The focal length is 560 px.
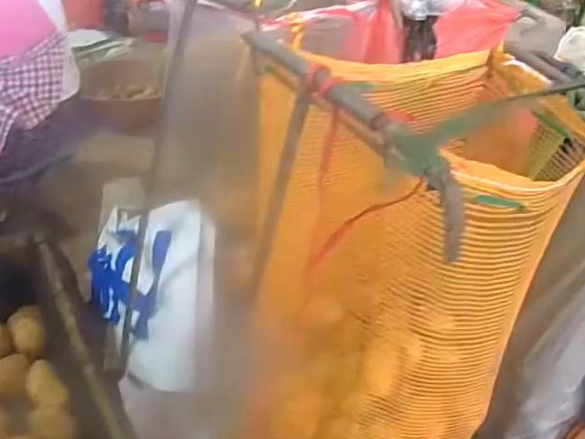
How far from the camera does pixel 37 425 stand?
2.696 ft

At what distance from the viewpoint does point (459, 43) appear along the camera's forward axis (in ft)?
3.056

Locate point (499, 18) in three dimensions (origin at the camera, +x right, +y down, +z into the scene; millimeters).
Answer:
(407, -411, 1016)

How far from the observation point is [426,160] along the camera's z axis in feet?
1.088

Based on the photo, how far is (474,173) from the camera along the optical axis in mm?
445

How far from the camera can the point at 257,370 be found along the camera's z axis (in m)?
0.623

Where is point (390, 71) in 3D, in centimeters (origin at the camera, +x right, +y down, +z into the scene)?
(10.6, -16.4, 59.6)

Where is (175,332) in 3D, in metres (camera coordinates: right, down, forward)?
(-0.169, 0.162, 0.788)

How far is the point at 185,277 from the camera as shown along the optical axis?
774 millimetres

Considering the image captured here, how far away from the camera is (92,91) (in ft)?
6.350

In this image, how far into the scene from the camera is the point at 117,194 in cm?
148.0

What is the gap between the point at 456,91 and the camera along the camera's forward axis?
657 millimetres
